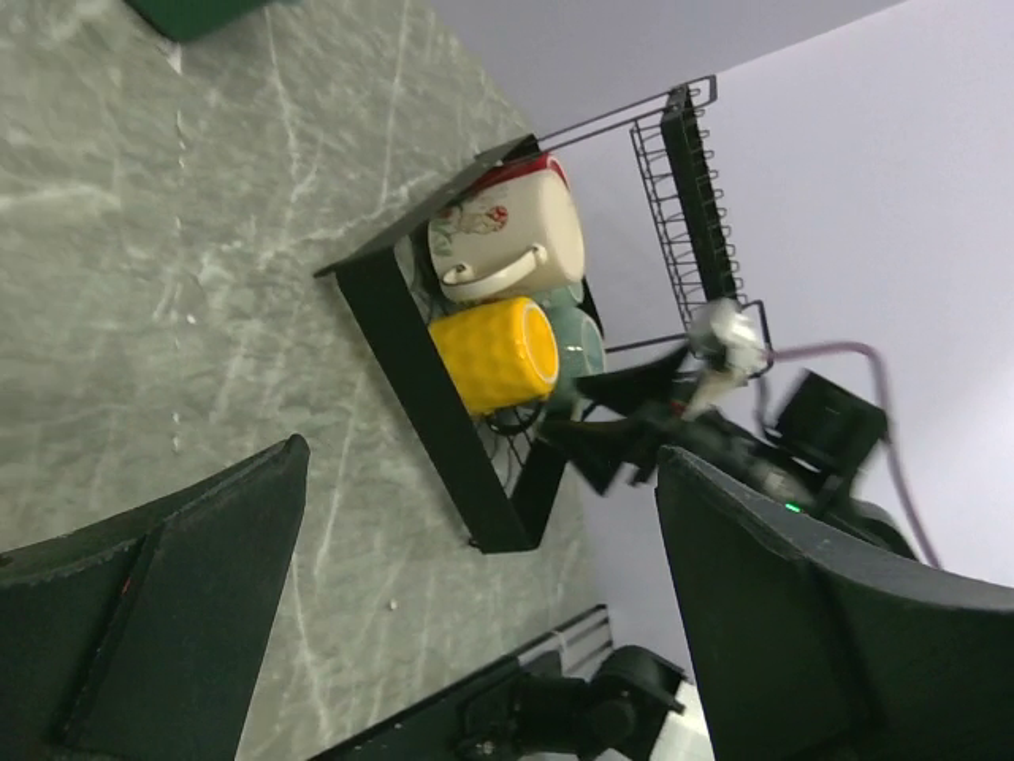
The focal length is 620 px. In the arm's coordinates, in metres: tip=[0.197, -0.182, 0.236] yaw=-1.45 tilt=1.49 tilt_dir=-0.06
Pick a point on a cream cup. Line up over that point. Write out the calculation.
Cream cup: pixel (507, 238)
Spot straight below the gripper: left of the image
Gap right in the image ~ 0.232 m
Gap up in the image ~ 0.295 m
Image right, in the arm's axes = (cos(yaw), sin(yaw)) = (cos(-1.45), sin(-1.45)) = (0.121, -0.993)
Image up, in the arm's axes = (-sin(yaw), cos(yaw)) = (0.993, 0.121)
Move = gap right * image right + gap up * image up = 0.232 * (0.121, -0.993) + 0.295 * (0.993, 0.121) = (0.321, -0.195) m
Goal = tip + move = (0.197, -0.182) + (0.321, -0.195) = (0.518, -0.377) m
Distance to move = sqrt(0.321**2 + (-0.195)**2) = 0.376 m
Lined up before the move (within 0.02 m)? 0.376 >= 0.02, so no
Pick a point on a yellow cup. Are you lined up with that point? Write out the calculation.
Yellow cup: pixel (495, 357)
Spot straight below the gripper: left of the image
Gap right in the image ~ 0.247 m
Gap up in the image ~ 0.194 m
Image right, in the arm's axes = (cos(yaw), sin(yaw)) = (cos(-1.45), sin(-1.45)) = (0.121, -0.993)
Image up, in the arm's axes = (-sin(yaw), cos(yaw)) = (0.993, 0.121)
Move = gap right * image right + gap up * image up = 0.247 * (0.121, -0.993) + 0.194 * (0.993, 0.121) = (0.223, -0.222) m
Goal = tip + move = (0.197, -0.182) + (0.223, -0.222) = (0.420, -0.404) m
Distance to move = sqrt(0.223**2 + (-0.222)**2) = 0.315 m
Lined up (within 0.02 m)? 0.315 >= 0.02, so no
